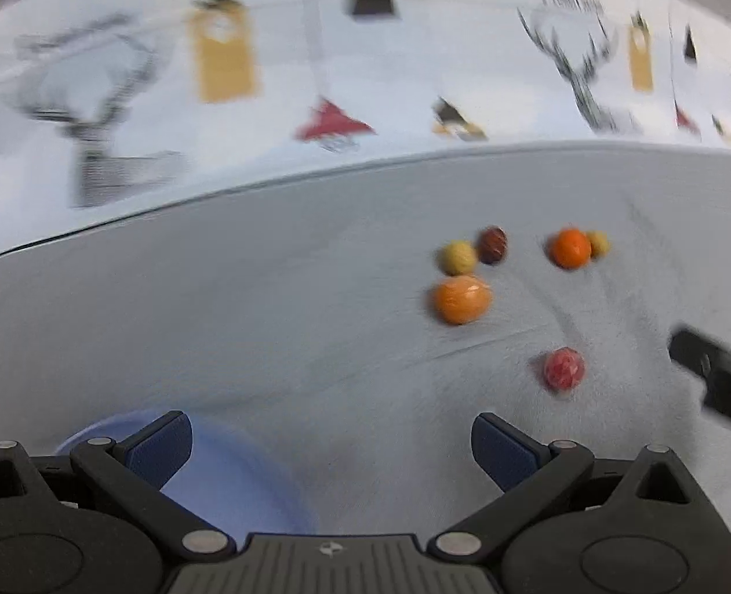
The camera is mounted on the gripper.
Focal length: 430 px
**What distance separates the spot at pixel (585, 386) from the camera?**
About 0.285m.

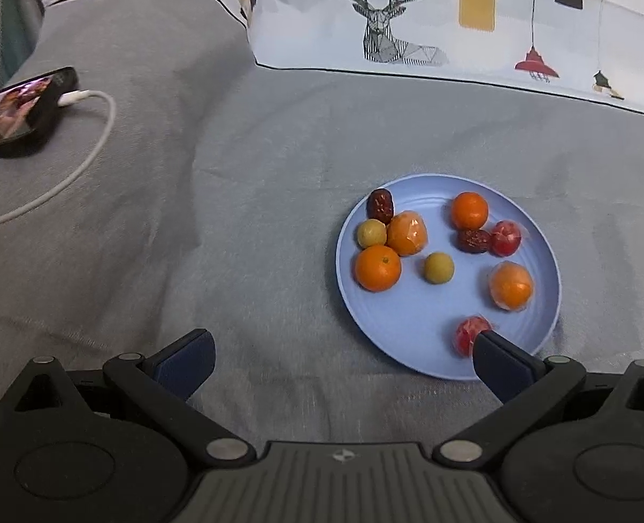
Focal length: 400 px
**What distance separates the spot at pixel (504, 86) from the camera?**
About 0.485m.

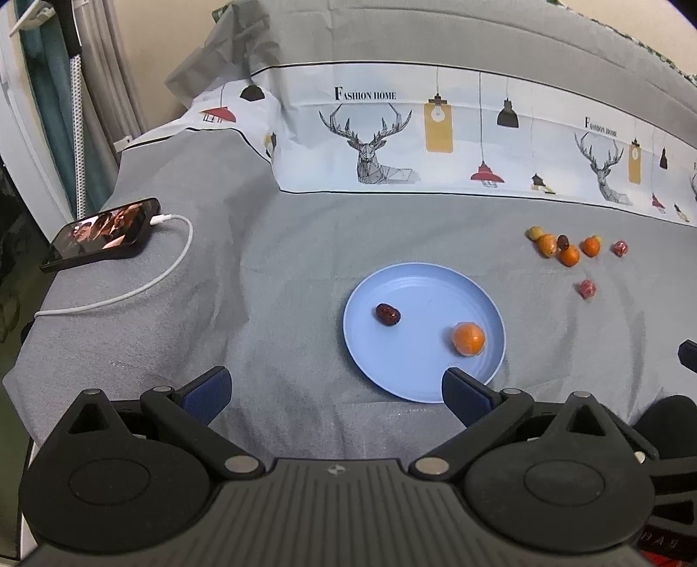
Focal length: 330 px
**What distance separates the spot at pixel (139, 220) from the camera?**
About 0.275m.

